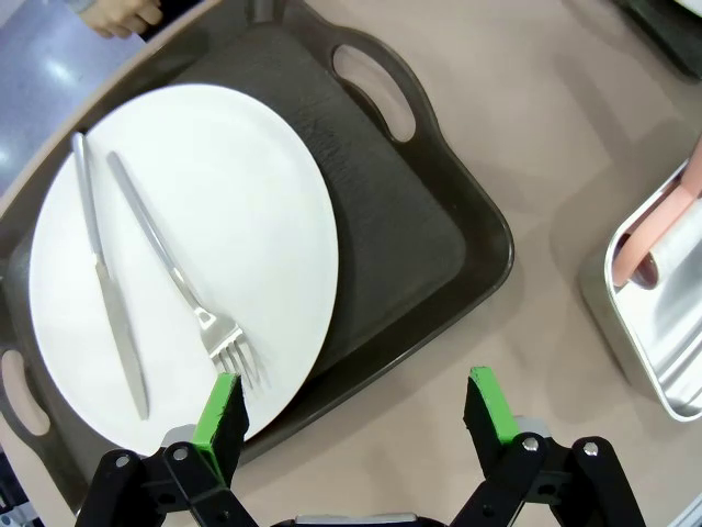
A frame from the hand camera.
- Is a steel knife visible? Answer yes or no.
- yes
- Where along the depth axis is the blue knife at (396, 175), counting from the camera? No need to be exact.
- No blue knife in view, so I can't say.
